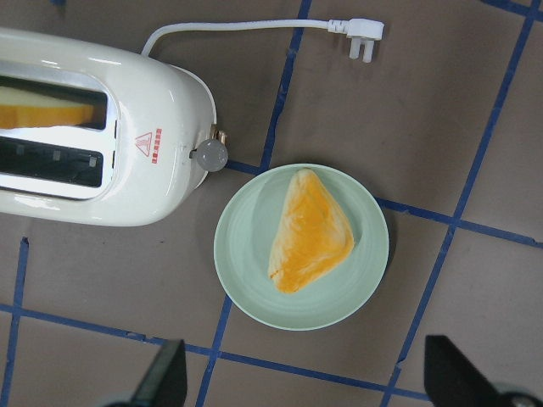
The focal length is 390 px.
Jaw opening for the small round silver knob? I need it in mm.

Approximately 24 mm

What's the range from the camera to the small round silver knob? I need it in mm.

Approximately 294 mm

